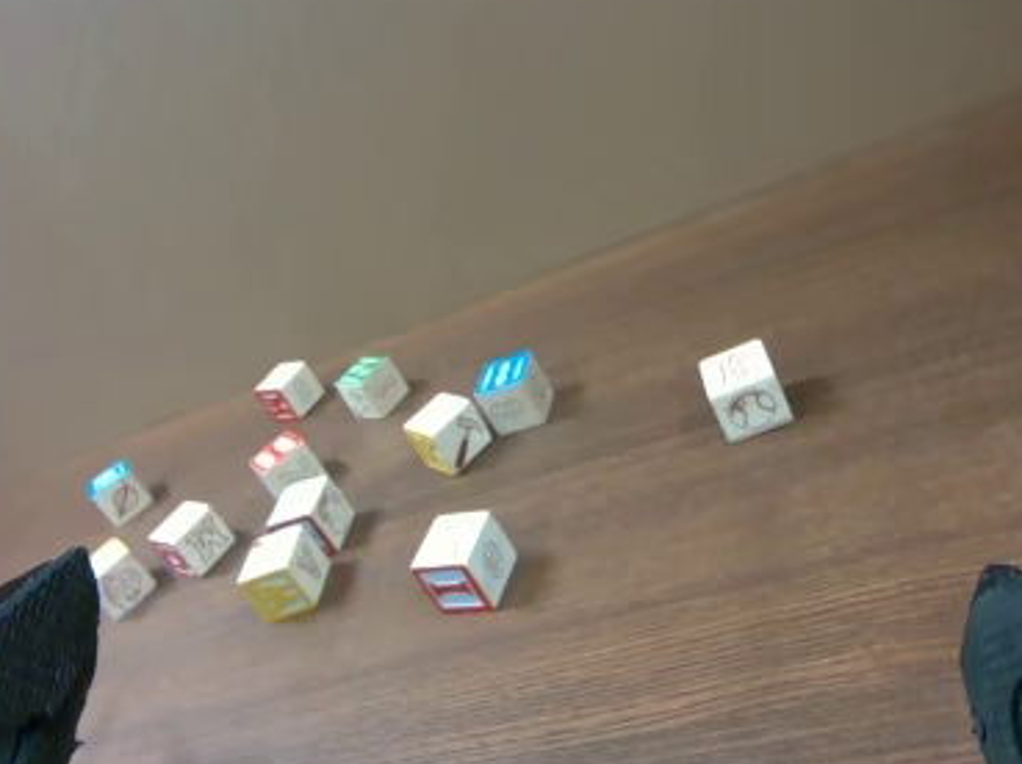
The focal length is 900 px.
**If pixels are streamed from the bottom row upward, does the cream cube seen at (x=463, y=566) arrive before the shell-and-W cube seen at (x=513, y=391)? Format: JSON**
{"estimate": "yes"}

**If a finger tracing straight across the picture must touch the cream cube seen at (x=463, y=566) before the blue-faced cube seen at (x=117, y=491), does it start from the left or right? Format: JSON**
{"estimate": "right"}

**Would the blue-faced cube seen at (x=117, y=491) be on the left or right hand side of a person looking over the camera's shoulder? Format: JSON**
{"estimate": "left"}

**Making a collage where they overlap and the real depth order is kept, which of the yellow-faced cube seen at (x=283, y=571) or the blue-faced cube seen at (x=117, y=491) goes behind? Format: JSON**
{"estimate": "the blue-faced cube"}

**Would 'it's to the right of the shell-and-W cube seen at (x=513, y=391)' be a correct hint for locating the yellow-faced cube seen at (x=283, y=571) in this photo? Format: JSON**
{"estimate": "no"}

